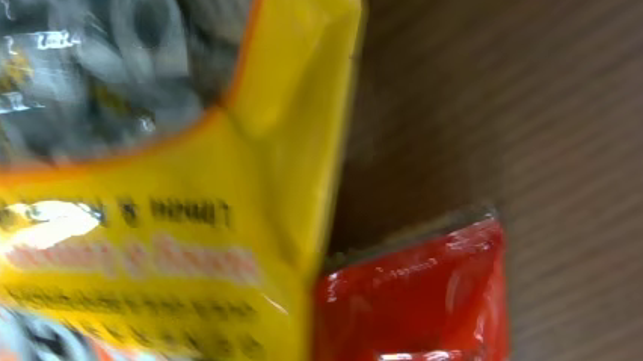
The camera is 0.103 m above the table.
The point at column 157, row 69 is 0.030 m above the table.
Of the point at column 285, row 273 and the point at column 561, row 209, the point at column 285, row 273 is higher.
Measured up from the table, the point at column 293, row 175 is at 0.032 m.
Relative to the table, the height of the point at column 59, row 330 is 0.038 m.
